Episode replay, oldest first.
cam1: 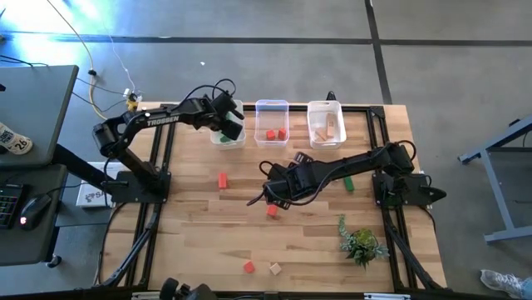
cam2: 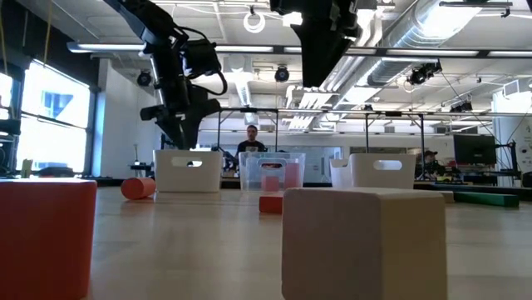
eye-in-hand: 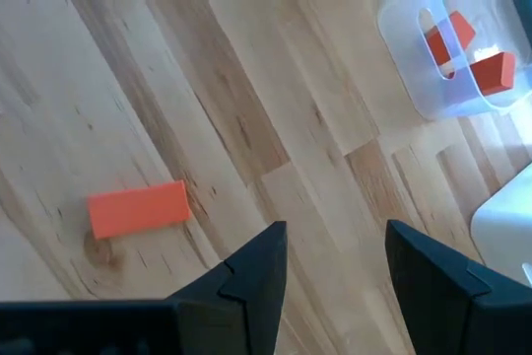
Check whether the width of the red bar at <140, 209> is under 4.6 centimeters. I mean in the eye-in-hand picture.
Yep.
